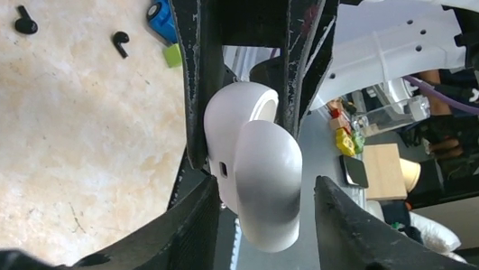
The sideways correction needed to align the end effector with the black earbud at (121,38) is 17.4 centimeters left.
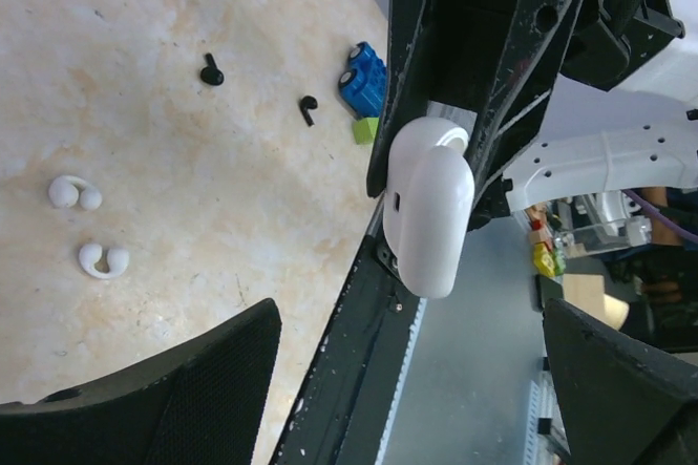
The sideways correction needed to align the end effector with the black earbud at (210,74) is 17.3 centimeters left.
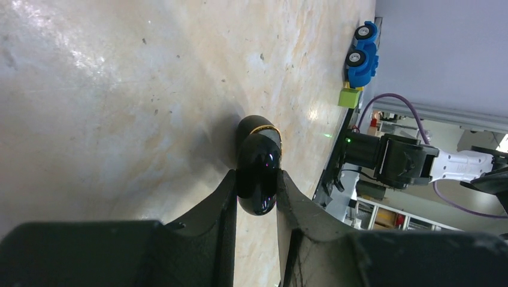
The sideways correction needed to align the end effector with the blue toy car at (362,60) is 15.4 centimeters right.
